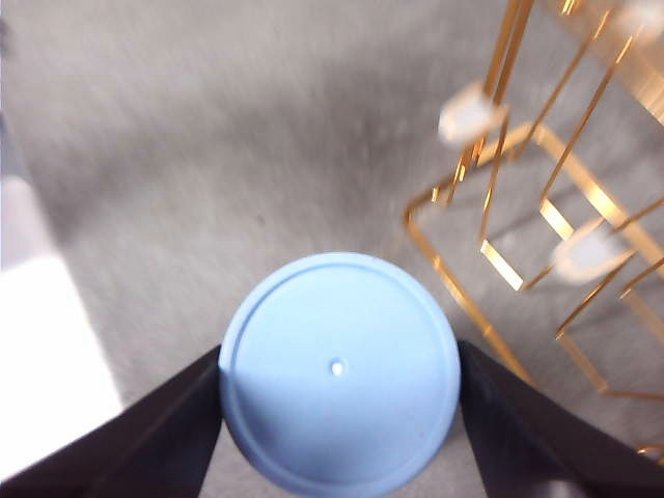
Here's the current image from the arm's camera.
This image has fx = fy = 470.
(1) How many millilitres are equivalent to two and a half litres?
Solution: Two and a half litres are equivalent to 2,500 millilitres.
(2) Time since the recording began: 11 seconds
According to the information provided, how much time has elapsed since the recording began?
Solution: A total of 11 seconds has elapsed since the recording began.
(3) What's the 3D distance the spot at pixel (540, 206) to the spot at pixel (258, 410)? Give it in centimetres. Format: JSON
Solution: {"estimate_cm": 29.5}
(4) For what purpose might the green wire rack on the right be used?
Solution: The wire rack is gold-coloured, not green.
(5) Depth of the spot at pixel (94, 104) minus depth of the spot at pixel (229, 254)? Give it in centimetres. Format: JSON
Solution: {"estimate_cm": 6.5}
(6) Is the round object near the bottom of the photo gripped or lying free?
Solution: It is gripped between the two dark fingers.
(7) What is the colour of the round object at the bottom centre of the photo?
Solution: The round object is light blue.
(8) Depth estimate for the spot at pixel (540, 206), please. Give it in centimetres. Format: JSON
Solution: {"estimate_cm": 34.3}
